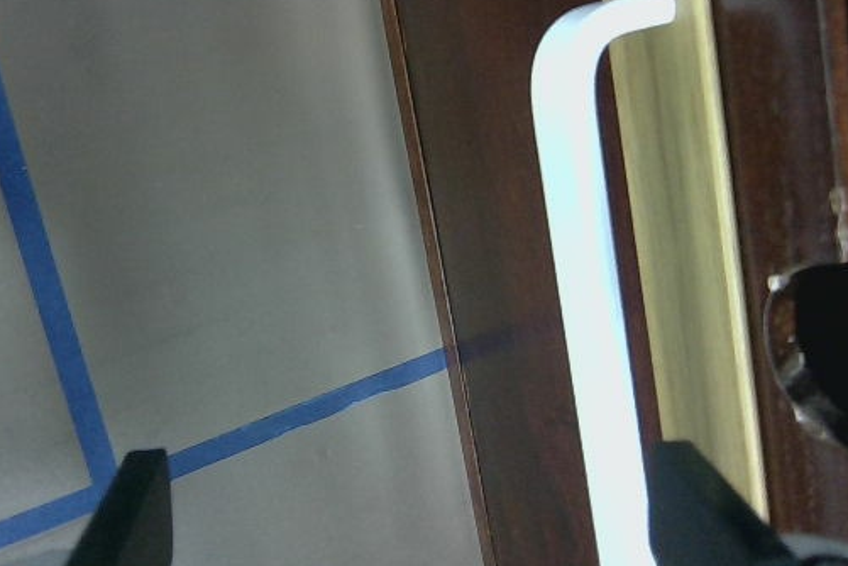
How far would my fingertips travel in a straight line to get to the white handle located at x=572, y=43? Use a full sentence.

Measured at the fingertips, my distance to the white handle located at x=572, y=43 is 9.3 centimetres.

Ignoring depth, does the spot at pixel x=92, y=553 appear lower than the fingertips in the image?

Yes.

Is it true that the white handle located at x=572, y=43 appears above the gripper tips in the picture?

Yes.

